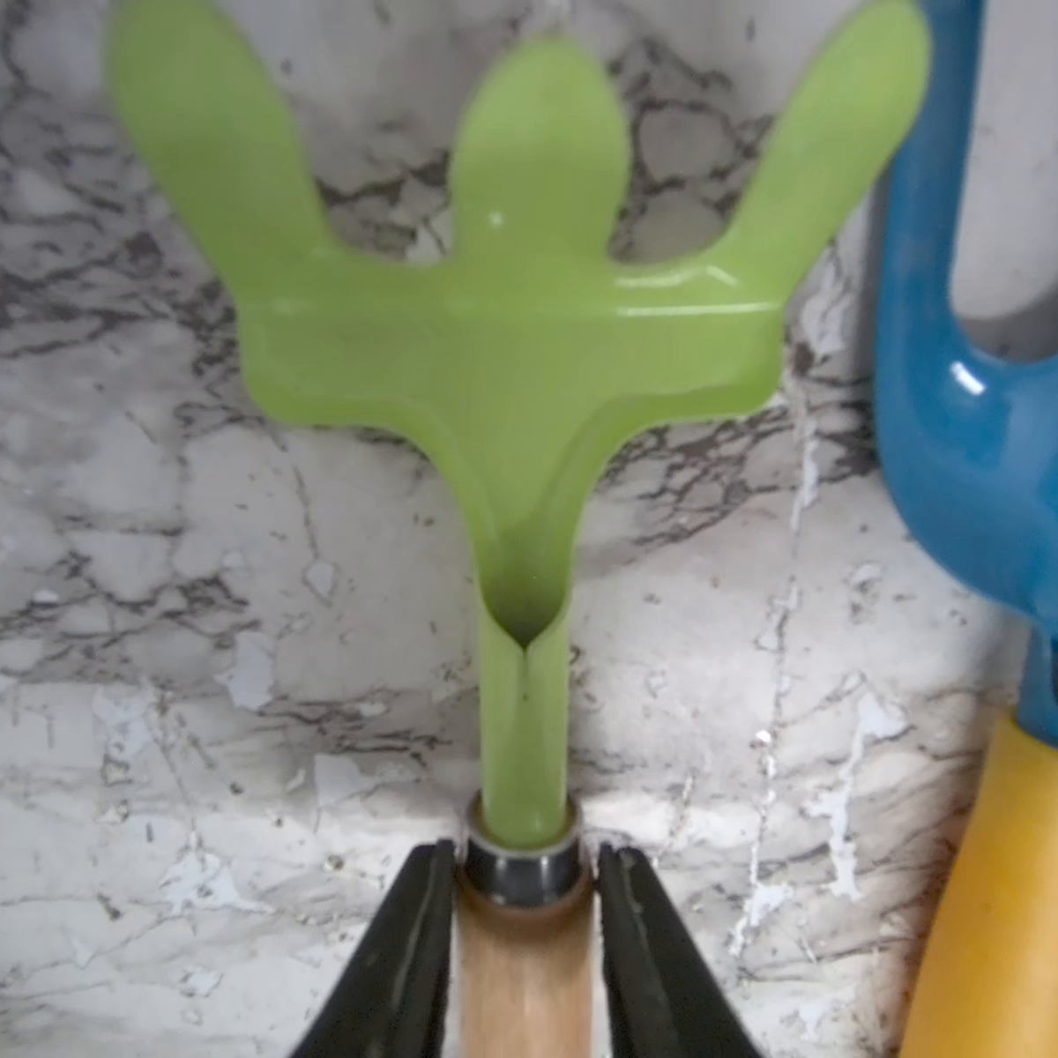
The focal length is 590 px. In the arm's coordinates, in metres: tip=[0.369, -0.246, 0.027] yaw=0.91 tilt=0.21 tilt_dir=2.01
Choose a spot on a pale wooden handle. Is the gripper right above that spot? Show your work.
Pale wooden handle: pixel (524, 979)
Spot straight below the gripper: (522, 873)
Gap right in the image ≈ -0.001 m
Gap up in the image ≈ -0.007 m
Image right, in the arm's axes = (cos(yaw), sin(yaw)) = (cos(0.91), sin(0.91)) = (0.614, 0.790)
Image up, in the arm's axes = (-sin(yaw), cos(yaw)) = (-0.790, 0.614)
Move = gap right × image right + gap up × image up = -0.001 × (0.614, 0.790) + (-0.007) × (-0.790, 0.614) = (0.005, -0.005) m
Goal = tip + move = (0.369, -0.246) + (0.005, -0.005) = (0.374, -0.251) m
Length of the move = √(0.005² + (-0.005)²) = 0.007 m
Lined up (within 0.02 m)? 0.007 < 0.02, so yes
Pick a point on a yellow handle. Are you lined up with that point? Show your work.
Yellow handle: pixel (1017, 927)
Spot straight below the gripper: (522, 873)
Gap right in the image ≈ 0.079 m
Gap up in the image ≈ -0.008 m
Image right, in the arm's axes = (cos(yaw), sin(yaw)) = (cos(0.91), sin(0.91)) = (0.614, 0.790)
Image up, in the arm's axes = (-sin(yaw), cos(yaw)) = (-0.790, 0.614)
Move = gap right × image right + gap up × image up = 0.079 × (0.614, 0.790) + (-0.008) × (-0.790, 0.614) = (0.055, 0.057) m
Goal = tip + move = (0.369, -0.246) + (0.055, 0.057) = (0.424, -0.189) m
Length of the move = √(0.055² + 0.057²) = 0.079 m
Lined up (within 0.02 m)? 0.079 ≥ 0.02, so no
